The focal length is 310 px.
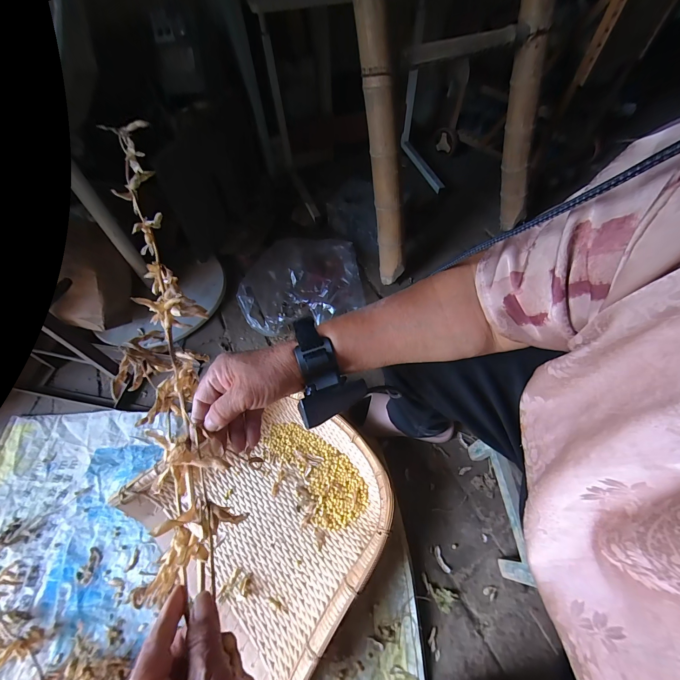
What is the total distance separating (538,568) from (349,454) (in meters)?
0.489

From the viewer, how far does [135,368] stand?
306mm

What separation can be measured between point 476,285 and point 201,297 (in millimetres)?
860

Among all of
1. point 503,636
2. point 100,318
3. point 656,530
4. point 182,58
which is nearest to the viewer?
point 656,530

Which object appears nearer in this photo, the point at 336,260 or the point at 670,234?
the point at 670,234

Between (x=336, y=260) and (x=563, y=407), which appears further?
(x=336, y=260)

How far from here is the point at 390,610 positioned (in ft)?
1.824

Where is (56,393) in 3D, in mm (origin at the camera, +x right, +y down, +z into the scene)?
(-754, 142, 820)

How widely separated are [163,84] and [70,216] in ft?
1.922

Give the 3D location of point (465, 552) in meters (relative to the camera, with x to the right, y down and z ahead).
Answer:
(0.249, 0.421, 0.610)

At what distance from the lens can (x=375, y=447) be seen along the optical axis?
27.82 inches

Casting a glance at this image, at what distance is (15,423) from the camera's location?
2.593ft

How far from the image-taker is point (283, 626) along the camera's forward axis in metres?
0.546

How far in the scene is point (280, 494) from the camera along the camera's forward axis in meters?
0.666

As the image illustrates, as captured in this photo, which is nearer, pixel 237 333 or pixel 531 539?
pixel 531 539

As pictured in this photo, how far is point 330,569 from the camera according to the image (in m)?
0.580

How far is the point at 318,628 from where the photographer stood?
1.602 feet

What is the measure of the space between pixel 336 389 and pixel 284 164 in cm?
115.9

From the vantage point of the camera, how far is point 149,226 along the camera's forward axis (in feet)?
1.276

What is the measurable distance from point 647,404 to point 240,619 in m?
0.709

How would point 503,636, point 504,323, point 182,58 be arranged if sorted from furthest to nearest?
point 182,58, point 503,636, point 504,323

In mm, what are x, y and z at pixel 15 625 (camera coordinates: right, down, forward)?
(-601, 528, 571)

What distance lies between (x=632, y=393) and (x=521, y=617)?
0.622m
